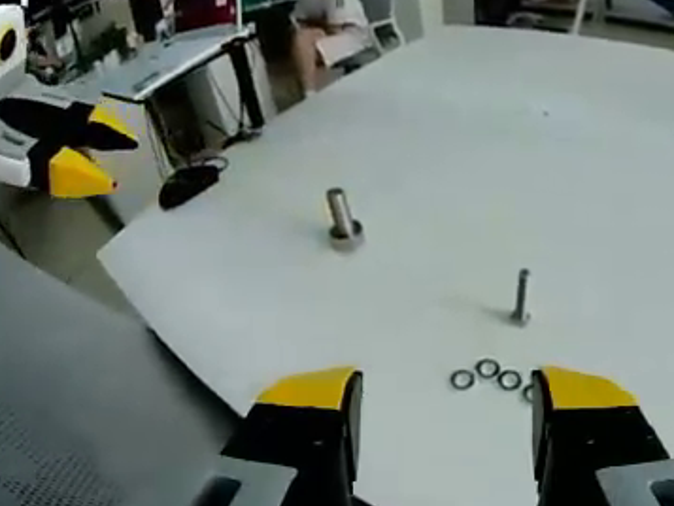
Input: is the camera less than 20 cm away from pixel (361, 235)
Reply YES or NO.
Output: NO.
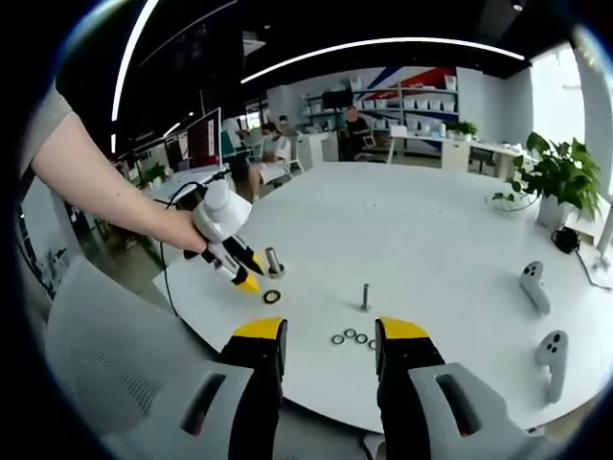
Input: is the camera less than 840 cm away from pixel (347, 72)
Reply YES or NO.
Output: YES.
